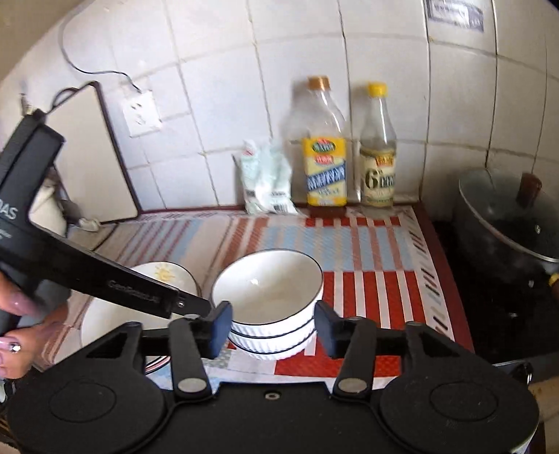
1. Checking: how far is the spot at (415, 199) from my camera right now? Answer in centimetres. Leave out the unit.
52.2
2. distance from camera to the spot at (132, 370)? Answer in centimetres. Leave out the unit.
5.5
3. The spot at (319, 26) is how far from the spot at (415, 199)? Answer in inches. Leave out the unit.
15.1
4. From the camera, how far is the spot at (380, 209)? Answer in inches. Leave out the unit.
18.8
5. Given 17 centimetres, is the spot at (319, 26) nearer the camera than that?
Nope.
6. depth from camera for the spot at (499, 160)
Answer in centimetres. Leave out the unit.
42.4
